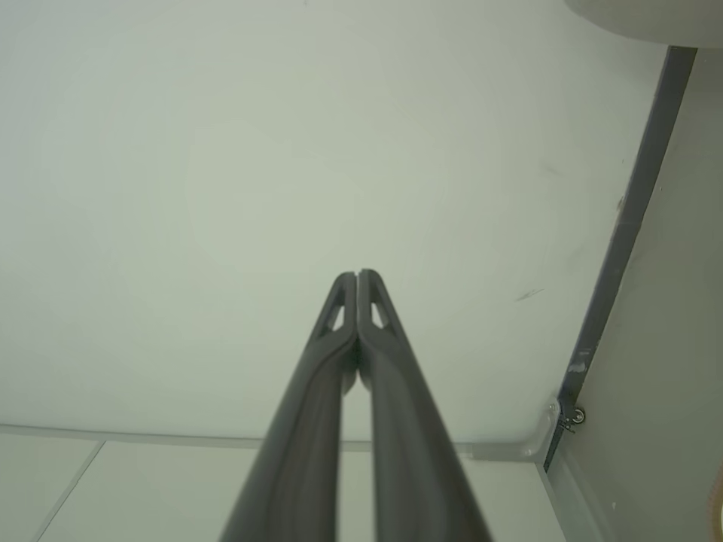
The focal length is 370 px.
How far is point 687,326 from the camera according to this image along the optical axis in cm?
62.4

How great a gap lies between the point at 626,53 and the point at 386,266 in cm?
52.5

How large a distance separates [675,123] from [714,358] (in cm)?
38.3

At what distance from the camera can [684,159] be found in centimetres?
61.7

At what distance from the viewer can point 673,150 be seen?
0.639 metres

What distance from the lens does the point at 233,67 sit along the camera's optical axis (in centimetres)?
57.9

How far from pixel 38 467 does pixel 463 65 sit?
4.280 feet

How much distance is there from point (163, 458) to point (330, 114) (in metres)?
0.934

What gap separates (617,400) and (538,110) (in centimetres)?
61.5

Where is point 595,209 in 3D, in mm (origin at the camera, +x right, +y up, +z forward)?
(437, 115, 720)

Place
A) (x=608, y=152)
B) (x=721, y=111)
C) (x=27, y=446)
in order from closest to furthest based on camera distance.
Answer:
1. (x=721, y=111)
2. (x=608, y=152)
3. (x=27, y=446)

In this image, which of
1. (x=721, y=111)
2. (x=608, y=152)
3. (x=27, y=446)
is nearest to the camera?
(x=721, y=111)

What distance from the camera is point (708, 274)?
0.583 metres

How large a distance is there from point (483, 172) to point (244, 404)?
31.12 inches

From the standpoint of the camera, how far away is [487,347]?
883mm

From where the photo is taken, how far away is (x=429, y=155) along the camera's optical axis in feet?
2.177

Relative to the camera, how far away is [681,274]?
0.633m

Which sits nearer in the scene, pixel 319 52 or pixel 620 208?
pixel 319 52

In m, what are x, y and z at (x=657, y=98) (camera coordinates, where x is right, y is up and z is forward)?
(0.485, 0.283, 0.621)

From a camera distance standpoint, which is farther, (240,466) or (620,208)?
(240,466)

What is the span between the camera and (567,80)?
0.609 m

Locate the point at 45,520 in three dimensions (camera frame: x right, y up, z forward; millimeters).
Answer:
(-706, -561, 759)

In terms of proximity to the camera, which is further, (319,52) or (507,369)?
(507,369)
